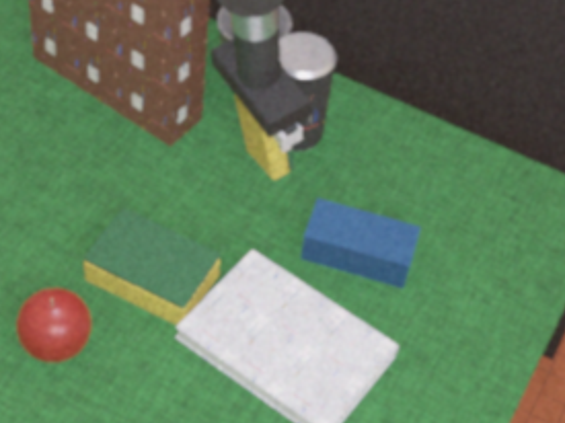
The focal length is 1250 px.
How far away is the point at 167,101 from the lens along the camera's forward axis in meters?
1.29

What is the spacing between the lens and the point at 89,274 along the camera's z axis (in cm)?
120.8

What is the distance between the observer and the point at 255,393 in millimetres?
1160

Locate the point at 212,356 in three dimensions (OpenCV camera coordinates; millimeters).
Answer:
(-66, 134, 1170)

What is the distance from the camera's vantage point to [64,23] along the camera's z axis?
131.7 cm

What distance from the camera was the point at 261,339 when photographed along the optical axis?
117.6 centimetres

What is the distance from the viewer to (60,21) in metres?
1.32

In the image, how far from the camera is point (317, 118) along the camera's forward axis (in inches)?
51.64

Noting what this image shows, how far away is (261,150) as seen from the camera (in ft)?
4.05

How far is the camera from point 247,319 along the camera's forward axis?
1.19 m
